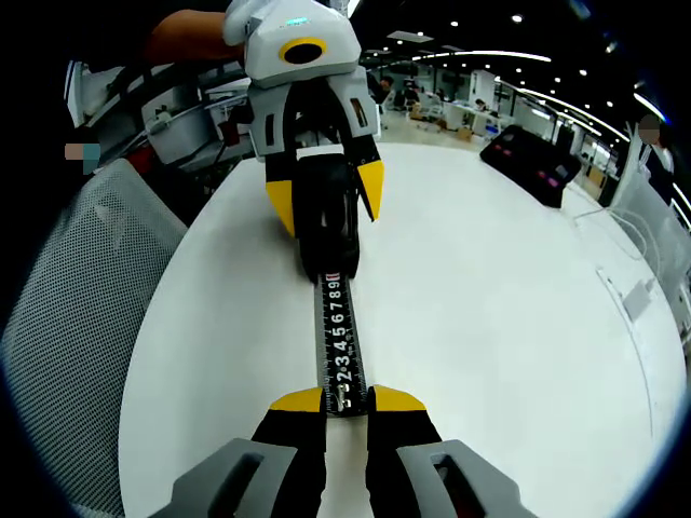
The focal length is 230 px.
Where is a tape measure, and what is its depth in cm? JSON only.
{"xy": [343, 383], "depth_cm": 11.9}
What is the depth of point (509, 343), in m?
0.138
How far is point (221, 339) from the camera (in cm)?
15.4
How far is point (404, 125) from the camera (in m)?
3.138
